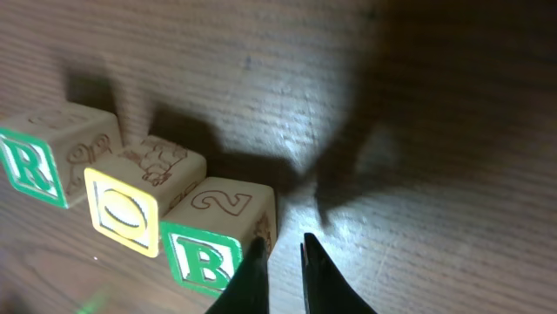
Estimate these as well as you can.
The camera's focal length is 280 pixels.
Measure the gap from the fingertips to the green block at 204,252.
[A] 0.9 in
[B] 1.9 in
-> [A]
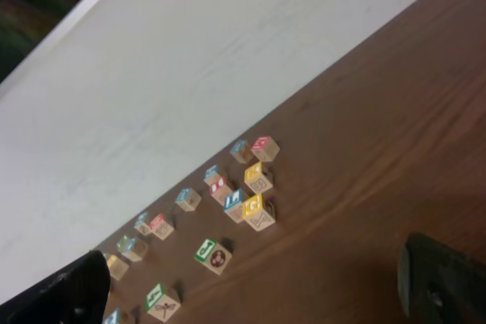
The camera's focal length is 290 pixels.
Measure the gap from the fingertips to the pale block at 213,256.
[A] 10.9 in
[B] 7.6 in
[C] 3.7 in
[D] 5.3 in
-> [A]
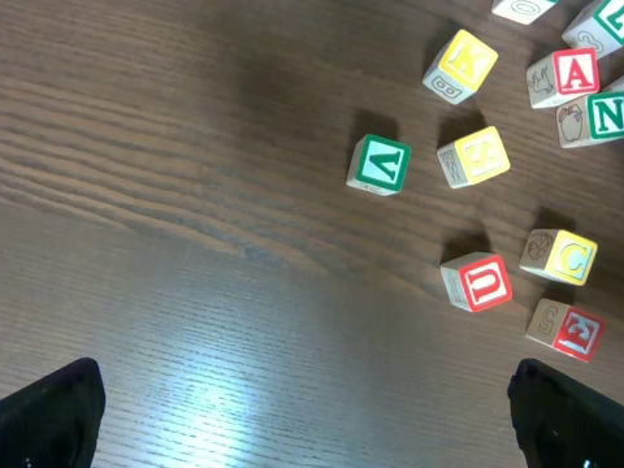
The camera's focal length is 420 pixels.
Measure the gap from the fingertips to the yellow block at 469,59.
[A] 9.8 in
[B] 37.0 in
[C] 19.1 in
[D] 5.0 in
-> [A]
